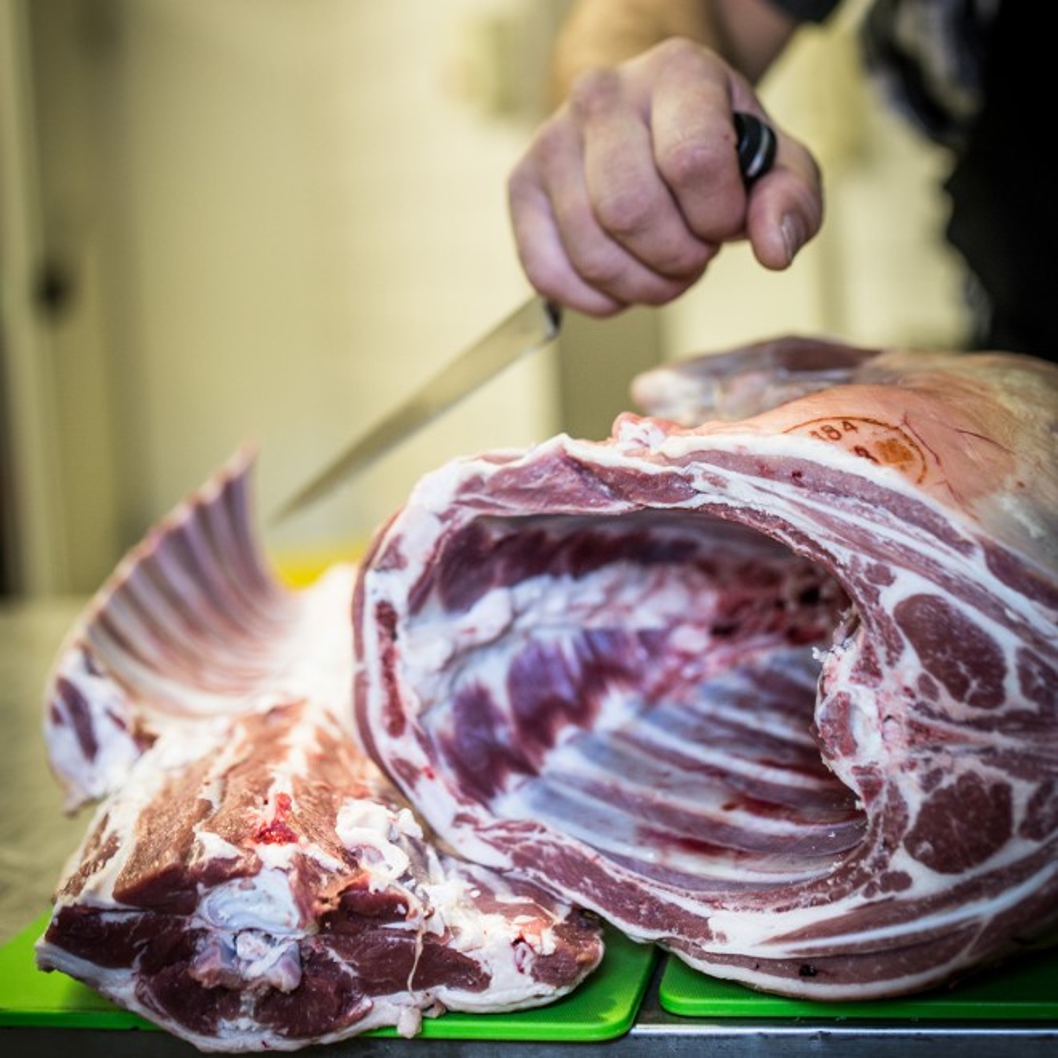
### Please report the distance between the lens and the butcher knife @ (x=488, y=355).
The camera is 860 millimeters from the butcher knife @ (x=488, y=355).

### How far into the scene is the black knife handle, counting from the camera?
That's 750 millimeters.

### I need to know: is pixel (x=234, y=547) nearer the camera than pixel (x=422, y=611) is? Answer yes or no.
no

